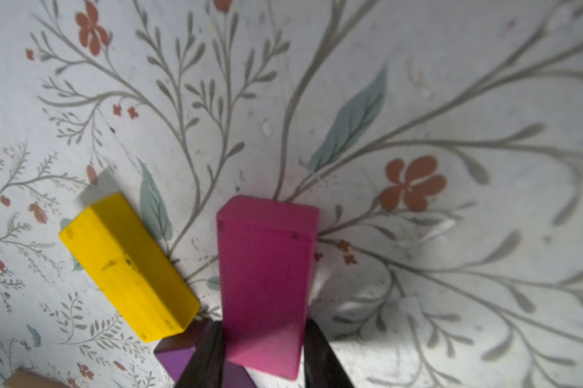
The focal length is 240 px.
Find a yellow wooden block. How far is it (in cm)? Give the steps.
Pixel: (107, 239)
Edge pixels: (85, 209), (180, 333)
Apparent size = √((180 − 85)² + (333 − 209)²) = 156 px
Real size ≈ 5.8 cm
Distance = focal length × real size ÷ apparent size = 240 × 5.8 ÷ 156 = 8.9 cm
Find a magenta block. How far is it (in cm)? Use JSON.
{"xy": [266, 230], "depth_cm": 6.8}
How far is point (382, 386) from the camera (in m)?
0.094
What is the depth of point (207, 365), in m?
0.071
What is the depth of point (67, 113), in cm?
9.3
